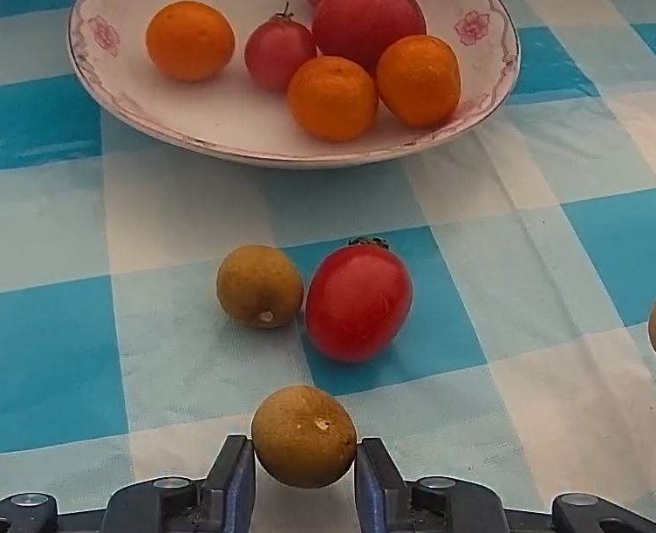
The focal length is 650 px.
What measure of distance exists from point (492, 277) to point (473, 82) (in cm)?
8.5

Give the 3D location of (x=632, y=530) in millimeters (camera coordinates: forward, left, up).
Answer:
(85, -46, -39)

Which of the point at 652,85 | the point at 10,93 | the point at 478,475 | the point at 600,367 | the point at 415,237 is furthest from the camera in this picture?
the point at 652,85

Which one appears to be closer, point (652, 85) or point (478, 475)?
point (478, 475)

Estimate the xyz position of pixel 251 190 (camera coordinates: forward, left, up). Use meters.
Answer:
(0.236, 0.028, 0.028)

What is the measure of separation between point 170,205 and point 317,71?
2.84 inches

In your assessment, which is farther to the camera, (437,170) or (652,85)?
(652,85)

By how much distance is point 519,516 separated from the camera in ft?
0.33

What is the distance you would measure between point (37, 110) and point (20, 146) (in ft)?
0.07

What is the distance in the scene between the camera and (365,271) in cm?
19.0

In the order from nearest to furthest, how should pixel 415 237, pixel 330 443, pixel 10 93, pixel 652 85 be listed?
pixel 330 443
pixel 415 237
pixel 10 93
pixel 652 85

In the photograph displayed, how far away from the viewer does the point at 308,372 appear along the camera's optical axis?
0.20m

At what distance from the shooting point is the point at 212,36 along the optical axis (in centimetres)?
24.3

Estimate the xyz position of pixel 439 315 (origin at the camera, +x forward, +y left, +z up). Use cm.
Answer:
(21.3, -3.7, -1.6)

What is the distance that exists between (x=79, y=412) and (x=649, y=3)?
0.38 metres

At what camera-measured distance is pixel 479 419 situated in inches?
7.54

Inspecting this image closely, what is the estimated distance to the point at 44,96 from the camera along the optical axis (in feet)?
0.85

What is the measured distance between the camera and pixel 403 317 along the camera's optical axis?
0.634 feet

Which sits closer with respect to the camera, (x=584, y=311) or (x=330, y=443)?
(x=330, y=443)

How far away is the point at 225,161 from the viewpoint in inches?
9.57

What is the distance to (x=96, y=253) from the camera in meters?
0.21

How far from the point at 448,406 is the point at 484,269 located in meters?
0.06

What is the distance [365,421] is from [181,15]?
168 mm
